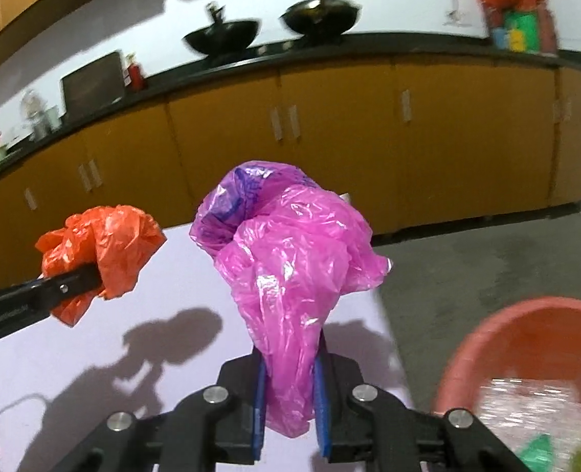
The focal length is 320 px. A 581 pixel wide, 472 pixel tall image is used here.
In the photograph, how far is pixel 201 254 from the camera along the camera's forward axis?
1.322ft

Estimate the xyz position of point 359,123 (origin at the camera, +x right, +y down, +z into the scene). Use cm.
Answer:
(22.4, -37.1, 96.7)

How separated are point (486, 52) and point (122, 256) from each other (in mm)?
1219

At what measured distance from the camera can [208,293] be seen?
32.9 centimetres

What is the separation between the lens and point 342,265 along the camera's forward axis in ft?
0.36

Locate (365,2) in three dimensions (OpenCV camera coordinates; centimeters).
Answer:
(36.0, -114.1, 118.0)

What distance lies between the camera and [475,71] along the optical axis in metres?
0.85

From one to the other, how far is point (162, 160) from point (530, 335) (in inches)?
43.14

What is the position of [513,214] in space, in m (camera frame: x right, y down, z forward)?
(1.052, -0.118, 1.208)

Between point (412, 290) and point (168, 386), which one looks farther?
point (412, 290)

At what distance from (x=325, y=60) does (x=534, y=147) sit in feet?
3.00

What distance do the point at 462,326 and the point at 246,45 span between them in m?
1.24

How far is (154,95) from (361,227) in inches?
40.03

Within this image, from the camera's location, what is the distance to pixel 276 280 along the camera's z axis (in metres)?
0.10

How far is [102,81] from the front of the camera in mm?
1268

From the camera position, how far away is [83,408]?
0.678ft

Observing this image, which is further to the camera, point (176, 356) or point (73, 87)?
point (73, 87)

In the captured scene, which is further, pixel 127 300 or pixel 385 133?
pixel 385 133

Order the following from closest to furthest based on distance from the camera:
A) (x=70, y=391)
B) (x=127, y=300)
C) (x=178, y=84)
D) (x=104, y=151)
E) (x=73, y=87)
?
(x=70, y=391)
(x=127, y=300)
(x=178, y=84)
(x=104, y=151)
(x=73, y=87)

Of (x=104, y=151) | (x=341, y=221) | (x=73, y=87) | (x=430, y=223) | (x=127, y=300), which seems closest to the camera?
(x=341, y=221)

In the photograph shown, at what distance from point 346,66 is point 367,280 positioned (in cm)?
95.0

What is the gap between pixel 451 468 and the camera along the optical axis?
0.05 m

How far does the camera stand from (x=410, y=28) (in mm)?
1233
